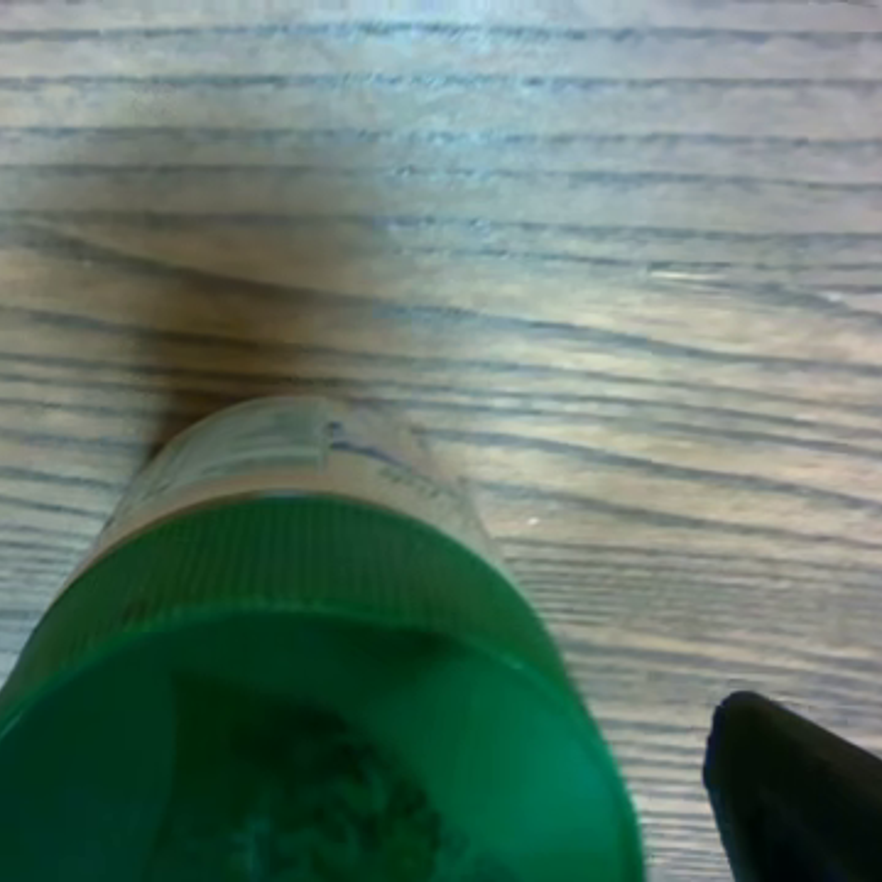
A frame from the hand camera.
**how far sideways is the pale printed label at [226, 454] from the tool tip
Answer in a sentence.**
Measured left/right from the fingertips, the pale printed label at [226, 454] sits 0.6 in left.

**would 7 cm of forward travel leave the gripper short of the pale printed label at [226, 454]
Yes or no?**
No.

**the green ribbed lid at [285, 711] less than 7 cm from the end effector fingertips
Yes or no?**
Yes.

